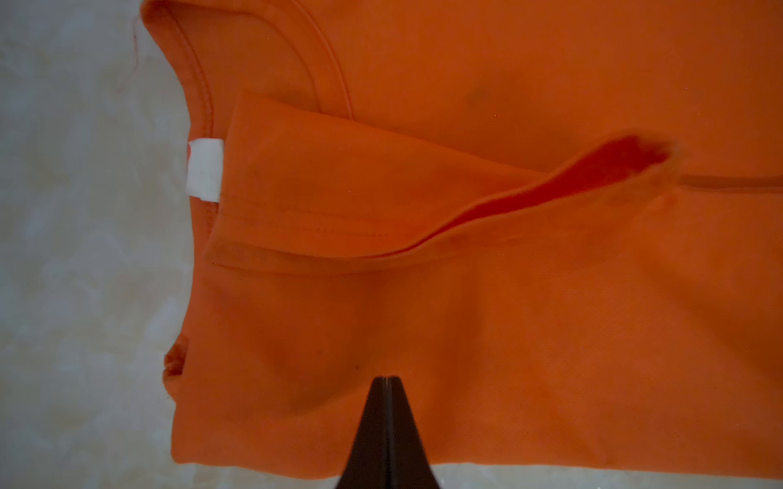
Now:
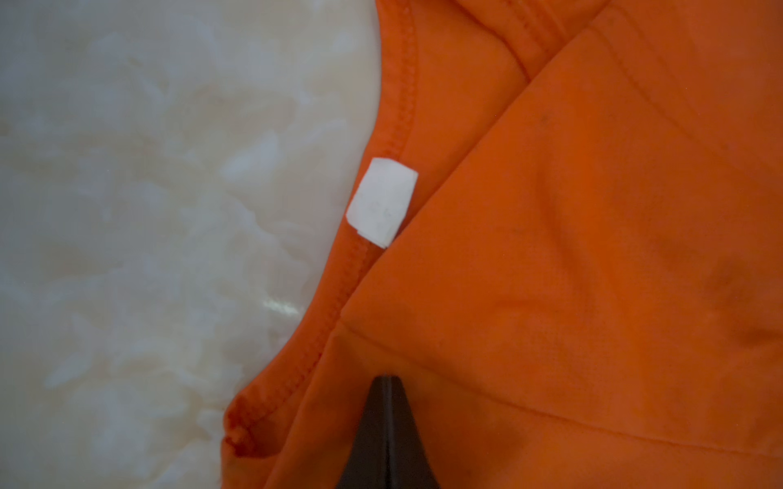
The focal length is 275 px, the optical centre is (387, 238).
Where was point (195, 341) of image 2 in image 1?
[161, 451]
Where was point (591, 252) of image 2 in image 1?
[408, 334]
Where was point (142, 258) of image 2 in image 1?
[114, 403]
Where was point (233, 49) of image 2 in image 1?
[134, 245]
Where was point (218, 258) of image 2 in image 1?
[161, 392]
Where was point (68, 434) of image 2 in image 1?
out of view
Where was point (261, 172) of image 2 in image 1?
[173, 326]
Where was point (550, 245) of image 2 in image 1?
[378, 335]
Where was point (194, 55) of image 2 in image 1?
[111, 257]
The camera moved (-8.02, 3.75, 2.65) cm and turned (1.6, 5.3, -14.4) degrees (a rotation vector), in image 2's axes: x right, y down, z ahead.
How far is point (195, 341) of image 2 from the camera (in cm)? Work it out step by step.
In image 1: (161, 451)
Lens distortion: small, but non-square pixels can throw off triangulation
Estimated depth ~ 9.8 cm
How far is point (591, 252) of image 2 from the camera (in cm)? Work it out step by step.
In image 1: (408, 334)
Lens distortion: small
Corrected for the turn = (408, 334) rotated by (-1.6, -5.3, 14.4) degrees = (357, 342)
Shift in x = 357 - 591 = -234 px
Pixels from centre = 357 - 387 = -30 px
Depth = (focal length * move right - pixels from centre * move ahead) / shift = (275 * (-8.02) - (-30) * 2.65) / (-234) = (-2205.5 - (-79.5)) / (-234) = -2126 / (-234) = 9.1 cm
